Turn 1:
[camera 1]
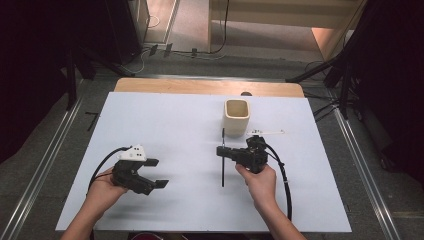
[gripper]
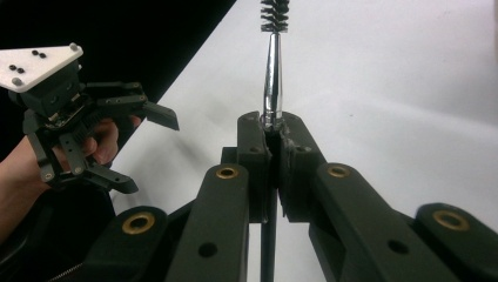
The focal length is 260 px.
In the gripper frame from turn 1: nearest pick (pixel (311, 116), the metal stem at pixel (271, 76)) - The metal stem at pixel (271, 76).
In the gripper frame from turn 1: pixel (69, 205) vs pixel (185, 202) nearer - Pixel (185, 202).
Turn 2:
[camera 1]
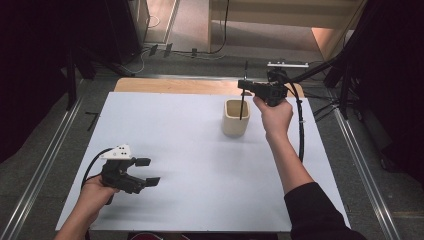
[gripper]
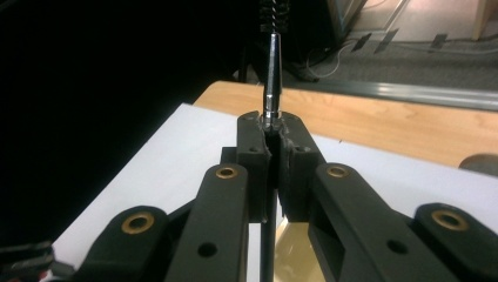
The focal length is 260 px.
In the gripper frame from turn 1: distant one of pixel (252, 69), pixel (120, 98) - Pixel (252, 69).
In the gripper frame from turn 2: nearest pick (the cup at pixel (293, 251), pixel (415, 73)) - The cup at pixel (293, 251).
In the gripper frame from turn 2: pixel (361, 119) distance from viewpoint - 378 millimetres.
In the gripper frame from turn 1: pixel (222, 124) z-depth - 323 millimetres.
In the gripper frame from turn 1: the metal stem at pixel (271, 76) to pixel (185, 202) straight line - 224 millimetres.
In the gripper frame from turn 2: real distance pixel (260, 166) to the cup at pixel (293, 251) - 148 millimetres.
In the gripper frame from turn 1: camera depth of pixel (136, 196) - 363 millimetres.
